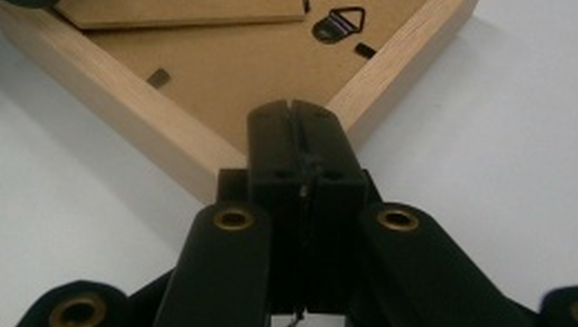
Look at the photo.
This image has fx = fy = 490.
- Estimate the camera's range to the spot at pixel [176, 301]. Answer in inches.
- 2.2 in
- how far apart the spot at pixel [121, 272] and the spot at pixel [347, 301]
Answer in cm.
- 7.5 cm
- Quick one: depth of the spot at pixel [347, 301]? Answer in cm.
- 8.1 cm
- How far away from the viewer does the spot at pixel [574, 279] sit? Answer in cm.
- 14.2 cm
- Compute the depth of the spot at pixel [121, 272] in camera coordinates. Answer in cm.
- 13.1 cm
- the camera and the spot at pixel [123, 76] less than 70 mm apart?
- no
